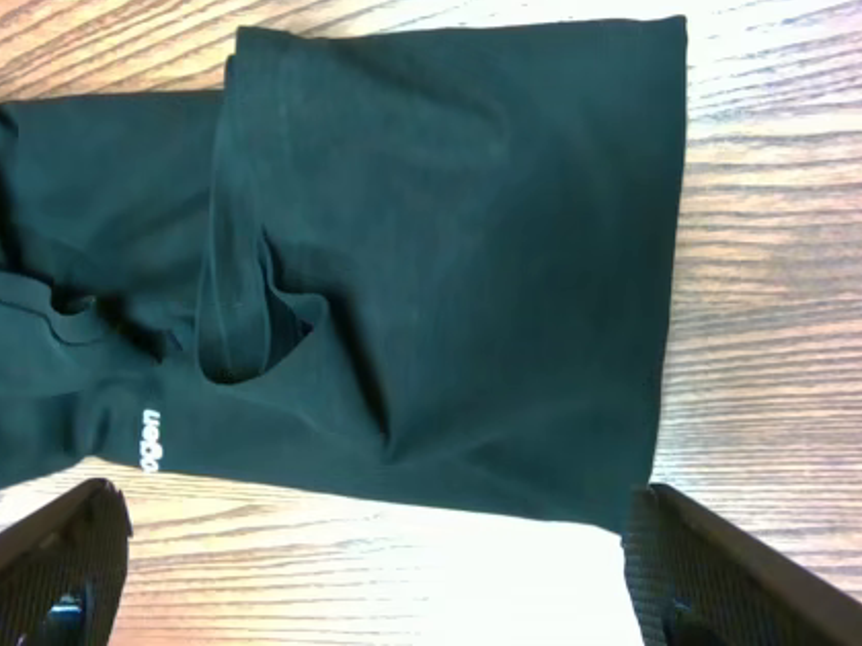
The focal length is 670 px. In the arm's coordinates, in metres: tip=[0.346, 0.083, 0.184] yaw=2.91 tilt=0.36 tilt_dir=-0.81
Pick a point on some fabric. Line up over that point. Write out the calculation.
Fabric: at (300, 279)
Where the gripper would land: (516, 256)
Error right in the picture ≈ -0.087 m
Error up in the picture ≈ -0.012 m
Picture right, in the arm's axes = (cos(yaw), sin(yaw)) = (cos(2.91), sin(2.91)) = (-0.973, 0.230)
Picture up, in the arm's axes = (-sin(yaw), cos(yaw)) = (-0.230, -0.973)
Move = error right · picture right + error up · picture up = -0.087 · (-0.973, 0.230) + (-0.012) · (-0.230, -0.973) = (0.087, -0.008) m
Goal = tip + move = (0.346, 0.083) + (0.087, -0.008) = (0.433, 0.075) m
Distance to move = √(0.087² + (-0.008)²) = 0.087 m
Lined up before the move (within 0.02 m)? 0.087 ≥ 0.02, so no
